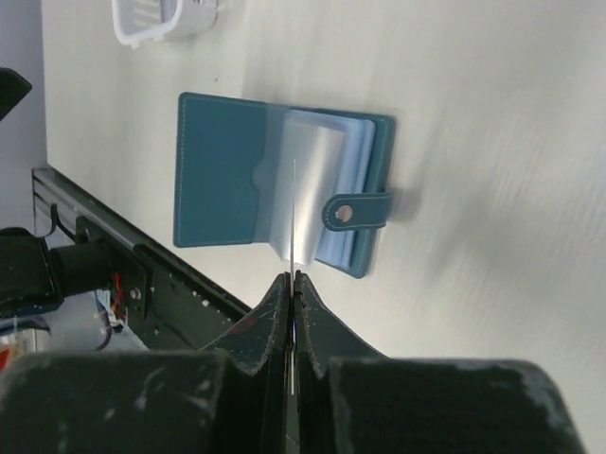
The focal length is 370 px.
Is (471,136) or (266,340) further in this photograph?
(471,136)

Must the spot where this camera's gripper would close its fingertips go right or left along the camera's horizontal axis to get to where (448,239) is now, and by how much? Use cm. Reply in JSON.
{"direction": "right", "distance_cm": 8.5}

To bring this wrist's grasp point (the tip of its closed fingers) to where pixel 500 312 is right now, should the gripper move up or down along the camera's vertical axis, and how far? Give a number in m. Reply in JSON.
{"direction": "down", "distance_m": 0.023}

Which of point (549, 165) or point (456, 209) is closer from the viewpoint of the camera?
point (549, 165)

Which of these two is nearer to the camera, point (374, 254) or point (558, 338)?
point (558, 338)

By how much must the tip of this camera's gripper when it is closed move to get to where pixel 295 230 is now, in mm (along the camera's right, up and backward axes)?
(-1, 20, -102)

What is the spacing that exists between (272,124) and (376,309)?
0.472ft

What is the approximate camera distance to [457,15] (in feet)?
0.611

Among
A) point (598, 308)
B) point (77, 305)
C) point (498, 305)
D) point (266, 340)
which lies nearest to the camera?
point (266, 340)

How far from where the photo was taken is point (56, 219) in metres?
0.598

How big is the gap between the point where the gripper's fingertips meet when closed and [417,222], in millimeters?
101

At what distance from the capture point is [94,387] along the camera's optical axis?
0.032 m

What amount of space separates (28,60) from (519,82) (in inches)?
28.48

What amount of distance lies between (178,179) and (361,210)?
4.74 inches

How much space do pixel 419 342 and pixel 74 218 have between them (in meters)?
0.532

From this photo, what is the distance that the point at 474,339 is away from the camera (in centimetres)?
20.5

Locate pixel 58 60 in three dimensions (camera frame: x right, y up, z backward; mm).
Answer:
(-345, 240, -516)

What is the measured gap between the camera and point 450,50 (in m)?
0.191

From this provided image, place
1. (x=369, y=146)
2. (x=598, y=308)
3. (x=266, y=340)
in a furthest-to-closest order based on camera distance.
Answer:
(x=369, y=146) > (x=598, y=308) > (x=266, y=340)

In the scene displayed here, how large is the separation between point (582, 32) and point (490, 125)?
0.049m

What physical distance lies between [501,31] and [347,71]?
0.288 feet

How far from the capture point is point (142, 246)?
0.434 metres

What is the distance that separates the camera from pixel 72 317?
627mm

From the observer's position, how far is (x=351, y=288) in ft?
0.831

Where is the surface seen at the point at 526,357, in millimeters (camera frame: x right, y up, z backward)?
(115, -66, -189)

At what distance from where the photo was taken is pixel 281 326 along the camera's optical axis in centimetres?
9.0

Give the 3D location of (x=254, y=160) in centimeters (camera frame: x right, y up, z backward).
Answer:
(-3.4, 4.9, -26.1)
